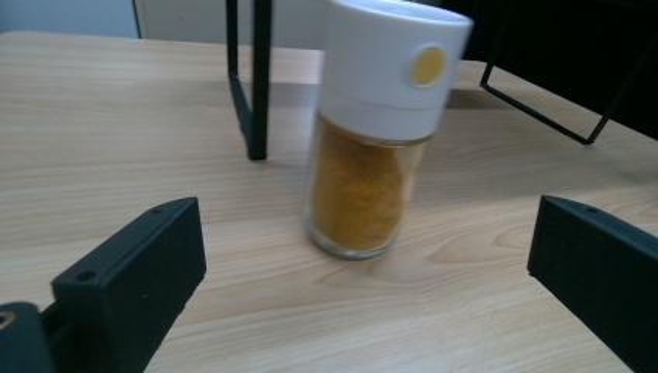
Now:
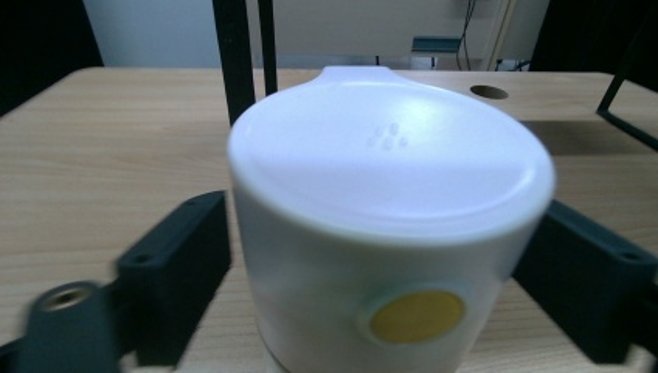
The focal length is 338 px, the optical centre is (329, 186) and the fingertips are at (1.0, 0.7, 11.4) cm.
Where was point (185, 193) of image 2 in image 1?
[180, 128]
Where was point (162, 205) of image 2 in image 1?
[162, 136]
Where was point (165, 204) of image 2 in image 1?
[165, 135]
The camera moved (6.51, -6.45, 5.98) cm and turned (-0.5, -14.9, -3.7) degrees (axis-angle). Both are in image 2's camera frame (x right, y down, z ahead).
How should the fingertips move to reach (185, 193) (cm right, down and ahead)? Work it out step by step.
Match in image 1: (180, 128)
Lens distortion: small
Corrected for the turn = (180, 128) rotated by (0.5, 14.9, 3.7) degrees = (280, 123)
Parallax in x = 280 − 185 = 95 px
Pixels from centre = 280 − 329 = -49 px
Depth = (focal length × move right − pixels from centre × move ahead) / parallax = (338 × 6.51 − (-49) × 5.98) / 95 = (2200.38 − (-293.02)) / 95 = 2493.4 / 95 = 26.2 cm
Right of the camera = (x − centre x) × depth / focal length = (185 − 329) × 26.2 / 338 = -11.2 cm
Down from the camera = (y − centre y) × depth / focal length = (193 − 186) × 26.2 / 338 = 0.5 cm
From the fingertips = (right, down, depth) − fingertips = (-11.2, 0.5, 26.2) − (1.0, 0.7, 11.4) = (-12.2, -0.2, 14.8) cm
Between the fingers? no
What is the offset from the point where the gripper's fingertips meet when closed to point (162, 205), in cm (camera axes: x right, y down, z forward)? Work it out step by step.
Match in image 1: (162, 136)
Lens distortion: small
Corrected for the turn = (162, 136) rotated by (0.5, 14.9, 3.7) degrees = (264, 130)
Parallax in x = 264 − 162 = 102 px
Pixels from centre = 264 − 329 = -65 px
Depth = (focal length × move right − pixels from centre × move ahead) / parallax = (338 × 6.51 − (-65) × 5.98) / 102 = (2200.38 − (-388.7)) / 102 = 2589.08 / 102 = 25.4 cm
Right of the camera = (x − centre x) × depth / focal length = (162 − 329) × 25.4 / 338 = -12.5 cm
Down from the camera = (y − centre y) × depth / focal length = (205 − 186) × 25.4 / 338 = 1.4 cm
From the fingertips = (right, down, depth) − fingertips = (-12.5, 1.4, 25.4) − (1.0, 0.7, 11.4) = (-13.5, 0.7, 14.0) cm
Between the fingers? no
